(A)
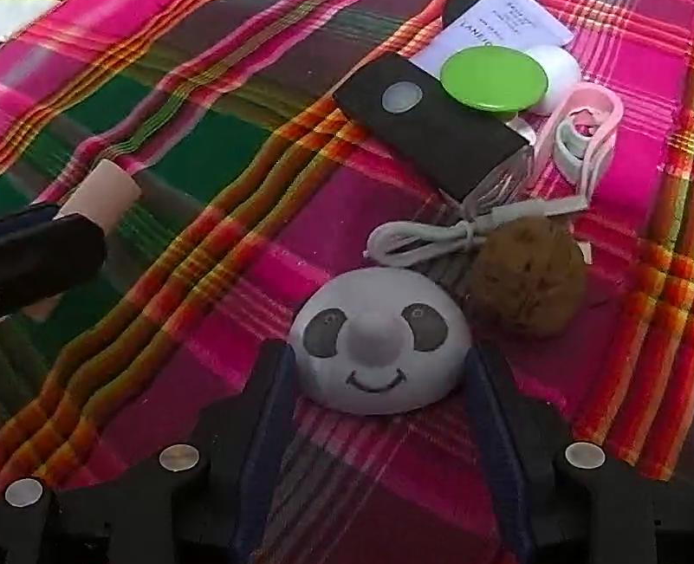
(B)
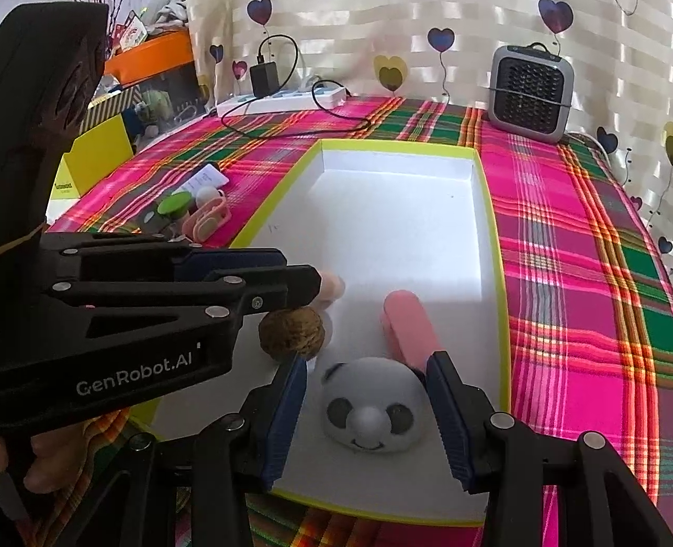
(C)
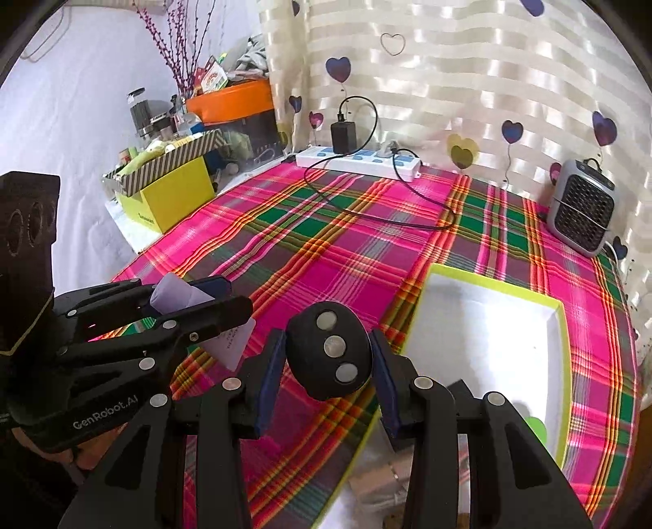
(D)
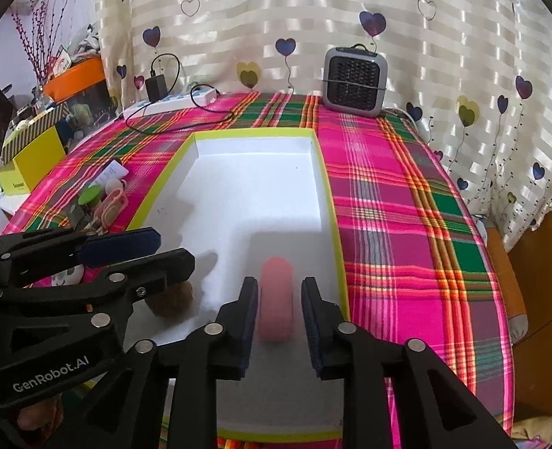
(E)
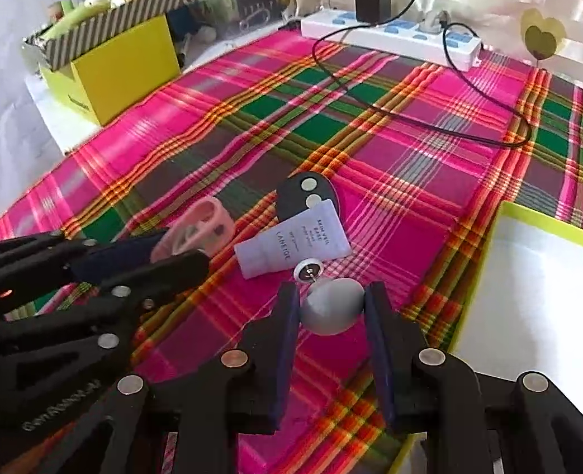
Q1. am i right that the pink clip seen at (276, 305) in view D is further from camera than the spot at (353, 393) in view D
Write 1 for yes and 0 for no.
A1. 1

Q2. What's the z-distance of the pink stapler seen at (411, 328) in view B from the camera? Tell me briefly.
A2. Around 13.6 centimeters.

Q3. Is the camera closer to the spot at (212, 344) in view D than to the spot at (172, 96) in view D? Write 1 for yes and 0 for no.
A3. 1

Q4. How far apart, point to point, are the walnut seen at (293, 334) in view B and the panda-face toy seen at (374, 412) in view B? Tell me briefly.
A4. It comes to 5.6 centimeters.

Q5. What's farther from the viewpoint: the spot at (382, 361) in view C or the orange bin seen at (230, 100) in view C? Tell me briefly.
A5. The orange bin seen at (230, 100) in view C.

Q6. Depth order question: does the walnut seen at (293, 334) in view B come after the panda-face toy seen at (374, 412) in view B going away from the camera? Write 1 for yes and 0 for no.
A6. 1

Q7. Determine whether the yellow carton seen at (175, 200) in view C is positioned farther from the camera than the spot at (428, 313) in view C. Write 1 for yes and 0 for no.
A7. 1

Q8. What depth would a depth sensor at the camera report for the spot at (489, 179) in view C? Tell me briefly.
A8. That's 38.8 centimeters.

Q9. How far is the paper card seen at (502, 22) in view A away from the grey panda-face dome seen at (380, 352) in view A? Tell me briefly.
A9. roughly 13.3 centimeters

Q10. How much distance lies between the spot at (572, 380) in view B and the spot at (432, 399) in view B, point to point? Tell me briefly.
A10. roughly 9.4 centimeters

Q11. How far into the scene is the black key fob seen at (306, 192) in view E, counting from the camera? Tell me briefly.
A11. Its depth is about 22.4 centimeters.

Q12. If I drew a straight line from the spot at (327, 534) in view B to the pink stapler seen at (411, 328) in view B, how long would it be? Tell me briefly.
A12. That's roughly 9.7 centimeters.

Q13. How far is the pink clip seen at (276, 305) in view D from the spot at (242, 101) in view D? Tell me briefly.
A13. They're about 47.4 centimeters apart.

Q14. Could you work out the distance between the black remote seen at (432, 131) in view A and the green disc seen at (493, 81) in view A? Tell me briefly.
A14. They're about 2.5 centimeters apart.

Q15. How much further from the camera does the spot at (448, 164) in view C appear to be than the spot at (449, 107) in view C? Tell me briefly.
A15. It's 8.6 centimeters farther away.

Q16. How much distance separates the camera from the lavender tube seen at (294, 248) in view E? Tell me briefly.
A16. About 20.4 centimeters from the camera.

